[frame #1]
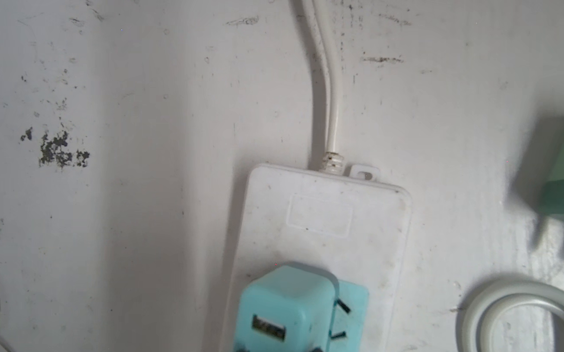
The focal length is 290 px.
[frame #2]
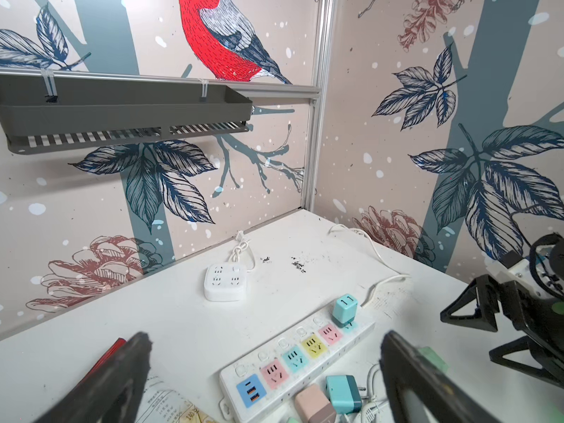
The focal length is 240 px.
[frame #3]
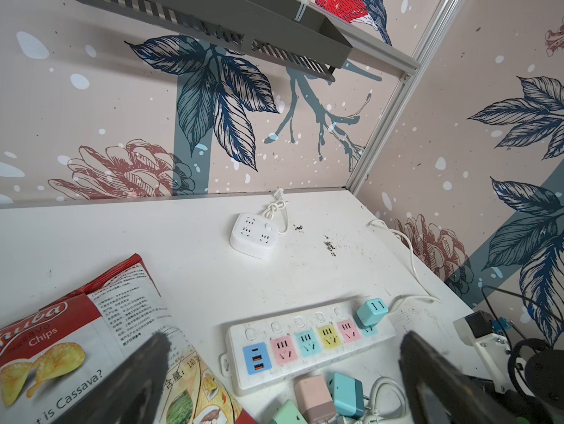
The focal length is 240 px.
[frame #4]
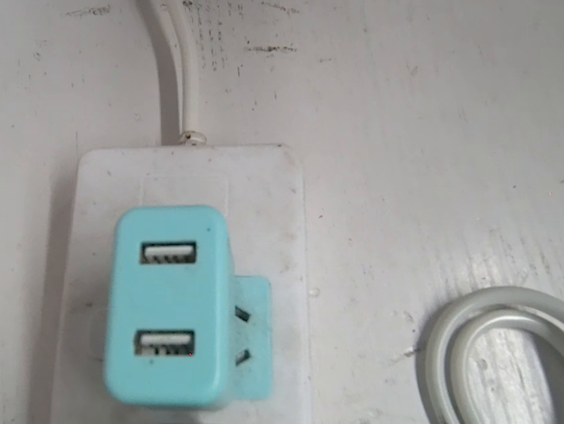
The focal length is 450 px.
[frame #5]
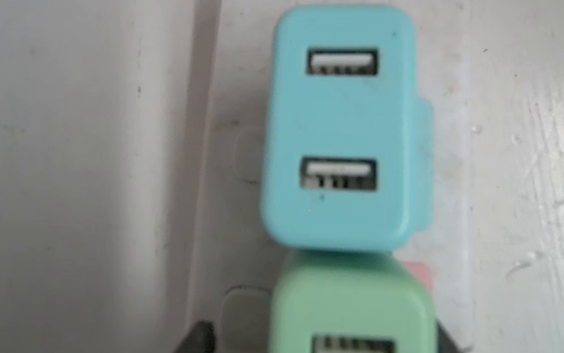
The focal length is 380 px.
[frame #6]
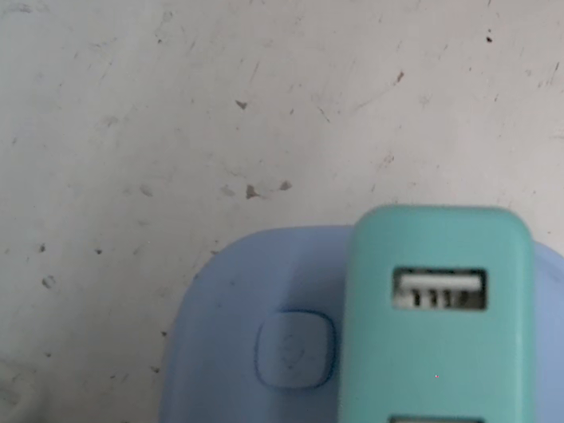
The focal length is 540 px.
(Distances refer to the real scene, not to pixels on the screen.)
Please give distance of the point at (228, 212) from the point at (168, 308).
Approx. 2.9 cm.
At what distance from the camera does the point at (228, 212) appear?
Approx. 16.4 cm.
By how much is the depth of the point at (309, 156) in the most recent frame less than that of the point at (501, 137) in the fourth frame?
3.6 cm.
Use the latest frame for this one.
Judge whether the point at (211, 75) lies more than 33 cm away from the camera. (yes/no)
No.
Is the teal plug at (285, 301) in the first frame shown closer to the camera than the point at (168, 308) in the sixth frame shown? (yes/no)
Yes.
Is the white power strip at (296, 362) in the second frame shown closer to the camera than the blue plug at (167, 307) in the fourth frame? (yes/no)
No.
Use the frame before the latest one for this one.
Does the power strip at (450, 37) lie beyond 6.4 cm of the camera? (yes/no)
Yes.
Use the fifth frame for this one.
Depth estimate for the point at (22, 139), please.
Approx. 15.8 cm.
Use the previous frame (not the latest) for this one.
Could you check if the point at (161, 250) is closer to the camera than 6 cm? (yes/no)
No.
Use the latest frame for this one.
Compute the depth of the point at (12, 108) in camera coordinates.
Approx. 19.3 cm.
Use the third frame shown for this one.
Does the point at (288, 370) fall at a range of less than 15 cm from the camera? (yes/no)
No.
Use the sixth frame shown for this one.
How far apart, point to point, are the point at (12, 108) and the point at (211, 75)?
Approx. 6.0 cm.
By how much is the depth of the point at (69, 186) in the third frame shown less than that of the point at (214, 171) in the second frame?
21.3 cm.
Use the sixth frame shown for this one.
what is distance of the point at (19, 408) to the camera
Approx. 16.9 cm.
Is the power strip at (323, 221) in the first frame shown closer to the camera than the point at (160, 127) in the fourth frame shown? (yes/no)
Yes.
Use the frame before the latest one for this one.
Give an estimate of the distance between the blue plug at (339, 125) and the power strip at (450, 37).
Approx. 6.4 cm.
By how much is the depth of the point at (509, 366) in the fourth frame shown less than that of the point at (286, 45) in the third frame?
19.1 cm.
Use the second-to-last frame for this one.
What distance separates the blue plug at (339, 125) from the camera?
Approx. 6.1 cm.
